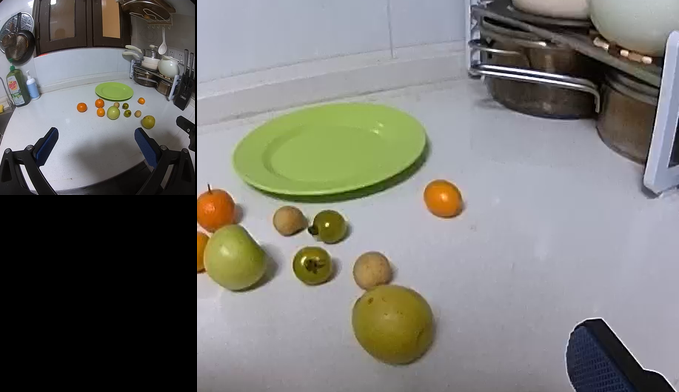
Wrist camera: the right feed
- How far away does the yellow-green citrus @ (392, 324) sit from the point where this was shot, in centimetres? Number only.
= 25.5
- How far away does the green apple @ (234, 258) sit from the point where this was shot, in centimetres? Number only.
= 30.5
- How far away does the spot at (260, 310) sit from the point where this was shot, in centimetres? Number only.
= 30.9
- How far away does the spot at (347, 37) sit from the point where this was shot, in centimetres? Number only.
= 64.1
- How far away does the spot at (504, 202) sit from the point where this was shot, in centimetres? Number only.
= 43.2
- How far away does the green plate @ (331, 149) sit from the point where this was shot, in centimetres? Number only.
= 51.7
